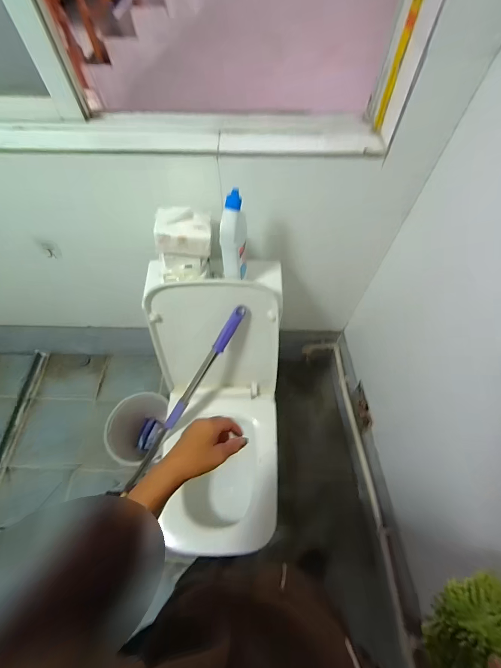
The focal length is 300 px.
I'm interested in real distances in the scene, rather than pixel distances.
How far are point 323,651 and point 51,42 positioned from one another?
941mm

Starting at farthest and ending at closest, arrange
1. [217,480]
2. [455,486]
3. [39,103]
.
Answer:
[217,480]
[455,486]
[39,103]

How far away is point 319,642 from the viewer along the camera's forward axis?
251 millimetres

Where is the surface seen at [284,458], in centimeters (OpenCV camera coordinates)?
(15.2, 56.3, 133.7)

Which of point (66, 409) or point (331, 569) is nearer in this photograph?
point (331, 569)

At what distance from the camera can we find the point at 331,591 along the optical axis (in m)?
1.081

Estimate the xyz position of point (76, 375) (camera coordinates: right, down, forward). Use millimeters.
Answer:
(-851, 202, 1451)

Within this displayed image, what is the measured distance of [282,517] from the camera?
48.75 inches

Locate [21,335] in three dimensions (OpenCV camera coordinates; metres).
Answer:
(-1.146, 0.005, 1.485)

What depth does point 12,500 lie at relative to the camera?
3.904 ft

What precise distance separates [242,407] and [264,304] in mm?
402

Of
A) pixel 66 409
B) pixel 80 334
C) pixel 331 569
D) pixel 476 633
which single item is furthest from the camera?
pixel 80 334

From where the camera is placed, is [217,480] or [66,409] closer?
[217,480]

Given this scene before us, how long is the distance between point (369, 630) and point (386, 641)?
53 millimetres

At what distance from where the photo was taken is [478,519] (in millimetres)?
631

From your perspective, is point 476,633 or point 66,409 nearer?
point 476,633

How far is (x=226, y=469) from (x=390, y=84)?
1.053m

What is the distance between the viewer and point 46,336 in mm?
1506

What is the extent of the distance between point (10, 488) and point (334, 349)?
1.465m

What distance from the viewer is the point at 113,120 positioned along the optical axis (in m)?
0.688

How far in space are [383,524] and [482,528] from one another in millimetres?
429

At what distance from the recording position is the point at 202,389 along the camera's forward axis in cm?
96.4

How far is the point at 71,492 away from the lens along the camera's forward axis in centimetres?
123.6
